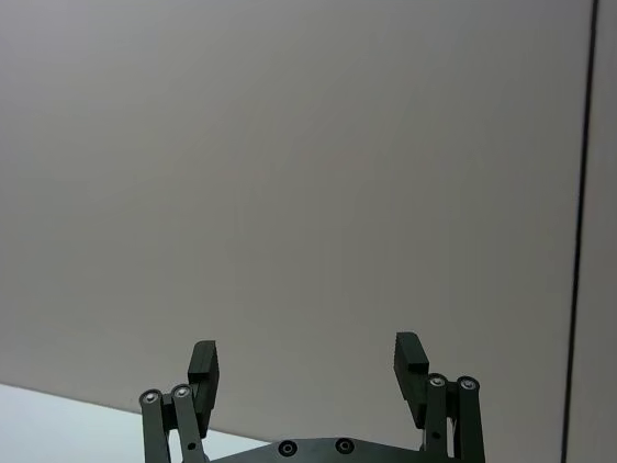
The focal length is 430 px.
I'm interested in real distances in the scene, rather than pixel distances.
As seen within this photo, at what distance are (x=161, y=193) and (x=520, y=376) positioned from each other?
391 mm

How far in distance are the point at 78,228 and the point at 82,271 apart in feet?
0.181

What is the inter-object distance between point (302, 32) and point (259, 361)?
0.334 m

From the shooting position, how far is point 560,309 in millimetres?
360

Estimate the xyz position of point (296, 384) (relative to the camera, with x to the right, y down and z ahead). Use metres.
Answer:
(-0.013, 0.163, 0.463)

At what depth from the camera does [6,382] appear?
0.628m

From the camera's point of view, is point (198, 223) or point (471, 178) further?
point (198, 223)

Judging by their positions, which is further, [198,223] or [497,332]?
[198,223]

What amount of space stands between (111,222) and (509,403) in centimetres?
45.3

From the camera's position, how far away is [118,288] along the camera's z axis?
515 millimetres

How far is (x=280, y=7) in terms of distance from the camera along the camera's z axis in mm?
375

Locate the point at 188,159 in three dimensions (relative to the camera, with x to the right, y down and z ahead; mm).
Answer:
(-124, -74, 441)

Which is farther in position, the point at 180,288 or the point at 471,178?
the point at 180,288

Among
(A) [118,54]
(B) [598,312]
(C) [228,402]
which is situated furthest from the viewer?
(C) [228,402]

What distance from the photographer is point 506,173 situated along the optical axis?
13.72 inches

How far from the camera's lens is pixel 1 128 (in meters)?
0.516

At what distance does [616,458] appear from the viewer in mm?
375

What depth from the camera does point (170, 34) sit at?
1.360 ft

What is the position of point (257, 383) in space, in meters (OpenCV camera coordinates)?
(-0.057, 0.168, 0.480)

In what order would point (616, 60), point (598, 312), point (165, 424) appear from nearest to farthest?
point (165, 424), point (616, 60), point (598, 312)

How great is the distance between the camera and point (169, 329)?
50.3cm

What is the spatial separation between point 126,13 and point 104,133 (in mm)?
127

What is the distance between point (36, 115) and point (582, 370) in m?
0.616
